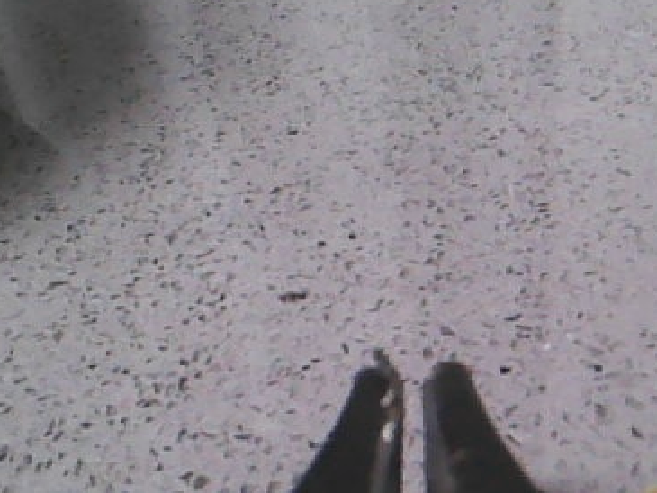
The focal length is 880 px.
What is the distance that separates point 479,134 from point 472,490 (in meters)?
0.163

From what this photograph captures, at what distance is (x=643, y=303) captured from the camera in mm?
180

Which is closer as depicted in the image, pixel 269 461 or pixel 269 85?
pixel 269 461

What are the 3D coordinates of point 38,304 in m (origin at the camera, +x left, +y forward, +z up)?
(0.064, 0.203, -0.013)

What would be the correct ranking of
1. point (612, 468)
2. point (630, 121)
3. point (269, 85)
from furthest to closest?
point (269, 85), point (630, 121), point (612, 468)

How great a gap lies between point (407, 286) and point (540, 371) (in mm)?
36

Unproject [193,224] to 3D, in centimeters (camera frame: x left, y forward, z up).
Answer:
(3.3, 21.9, 0.6)

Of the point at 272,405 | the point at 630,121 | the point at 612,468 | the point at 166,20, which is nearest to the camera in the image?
the point at 612,468

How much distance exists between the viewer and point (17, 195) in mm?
236

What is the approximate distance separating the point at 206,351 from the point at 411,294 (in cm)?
4.5

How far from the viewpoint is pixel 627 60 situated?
0.253 metres

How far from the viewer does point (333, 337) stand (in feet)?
0.605

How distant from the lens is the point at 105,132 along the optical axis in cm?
25.6

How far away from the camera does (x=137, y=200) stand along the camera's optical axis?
228 mm

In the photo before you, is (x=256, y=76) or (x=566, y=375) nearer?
(x=566, y=375)

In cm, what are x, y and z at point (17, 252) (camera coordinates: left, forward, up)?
(7.4, 21.8, -0.1)

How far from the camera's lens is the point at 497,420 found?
0.163 meters

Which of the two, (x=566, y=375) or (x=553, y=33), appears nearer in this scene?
(x=566, y=375)

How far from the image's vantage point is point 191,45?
29.0 cm

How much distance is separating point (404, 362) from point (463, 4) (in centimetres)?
16.0

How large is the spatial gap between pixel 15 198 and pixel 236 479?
0.365ft

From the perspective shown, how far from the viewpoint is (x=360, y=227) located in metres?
0.210

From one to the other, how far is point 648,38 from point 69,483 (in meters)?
0.203
